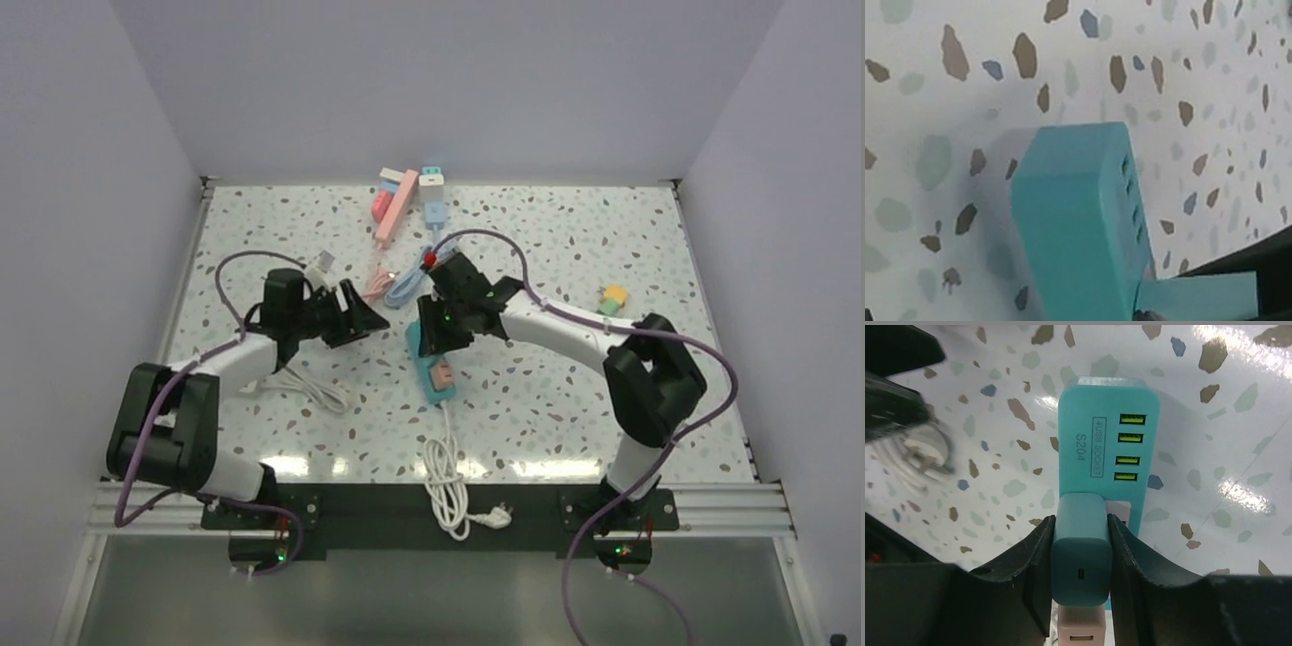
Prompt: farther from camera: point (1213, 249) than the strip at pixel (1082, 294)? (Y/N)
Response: Y

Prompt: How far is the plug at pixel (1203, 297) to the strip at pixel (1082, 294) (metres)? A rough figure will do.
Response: Around 0.04 metres.

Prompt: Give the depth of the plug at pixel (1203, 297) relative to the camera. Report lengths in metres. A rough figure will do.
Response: Roughly 0.22 metres.

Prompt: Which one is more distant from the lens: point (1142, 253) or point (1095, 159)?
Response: Point (1142, 253) is further away.

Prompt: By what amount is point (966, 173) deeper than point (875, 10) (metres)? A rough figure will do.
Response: by 0.04 metres

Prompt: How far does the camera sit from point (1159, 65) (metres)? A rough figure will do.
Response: Roughly 0.36 metres from the viewpoint.

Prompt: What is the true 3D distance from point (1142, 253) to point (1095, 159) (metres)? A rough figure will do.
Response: Roughly 0.05 metres.

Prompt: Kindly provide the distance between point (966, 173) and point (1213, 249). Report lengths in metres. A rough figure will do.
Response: 0.24 metres

